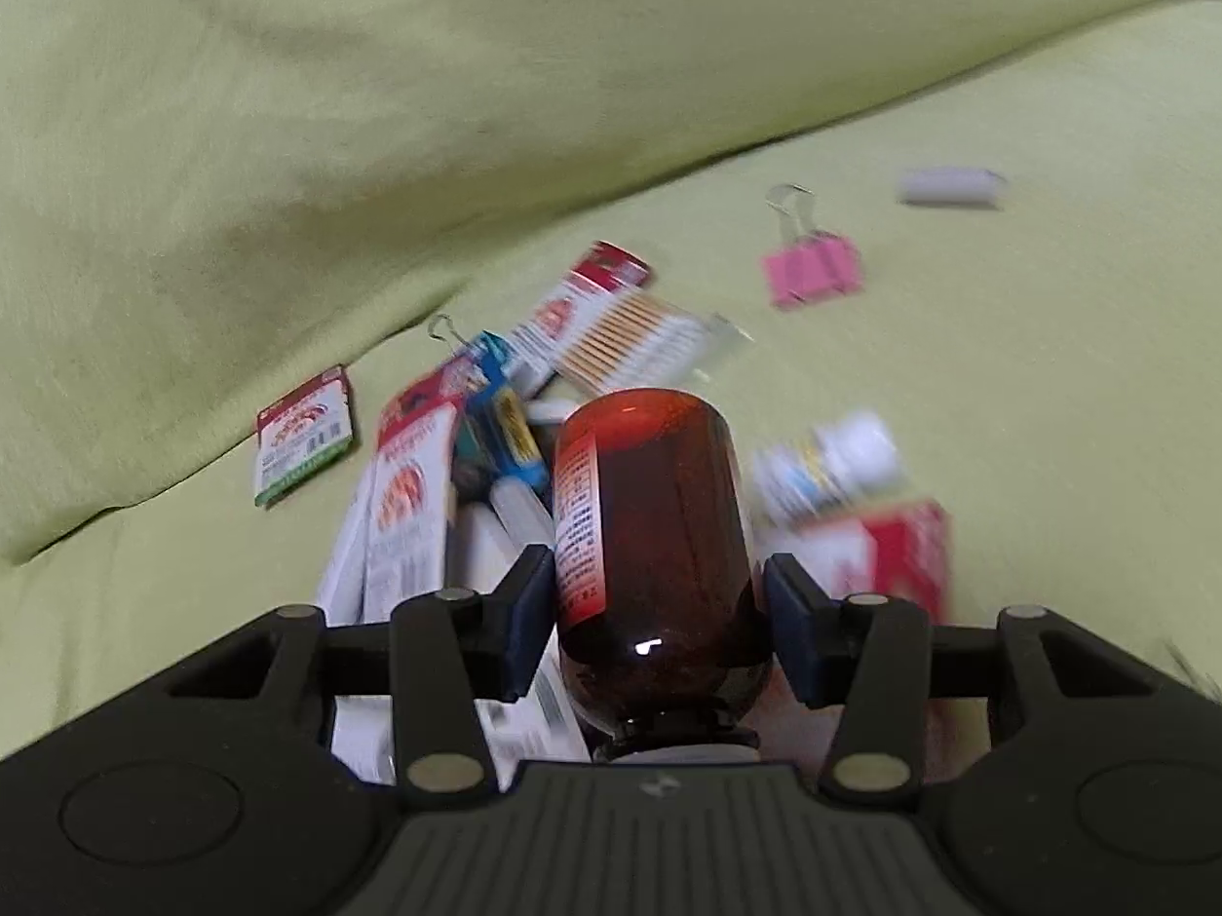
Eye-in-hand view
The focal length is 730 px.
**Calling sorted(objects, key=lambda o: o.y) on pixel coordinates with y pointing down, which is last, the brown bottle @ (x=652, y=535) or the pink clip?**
The brown bottle

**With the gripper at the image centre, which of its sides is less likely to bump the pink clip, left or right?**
Left

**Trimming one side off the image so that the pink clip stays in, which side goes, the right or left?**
Left

